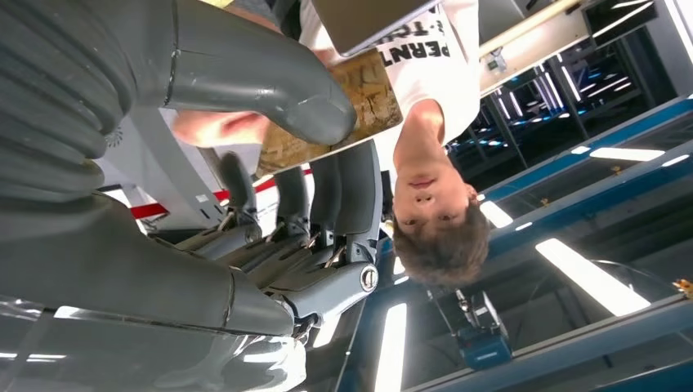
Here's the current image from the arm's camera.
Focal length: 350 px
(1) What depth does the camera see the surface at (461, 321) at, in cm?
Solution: Roughly 211.5 cm.
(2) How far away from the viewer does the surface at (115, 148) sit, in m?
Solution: It's about 1.256 m away.
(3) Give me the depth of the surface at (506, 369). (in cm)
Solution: 202.3 cm.
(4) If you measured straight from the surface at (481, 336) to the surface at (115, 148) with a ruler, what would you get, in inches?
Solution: Roughly 79.3 in.
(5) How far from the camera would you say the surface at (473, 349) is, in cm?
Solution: I'd estimate 198.0 cm.
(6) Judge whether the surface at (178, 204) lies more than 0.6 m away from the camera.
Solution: Yep.
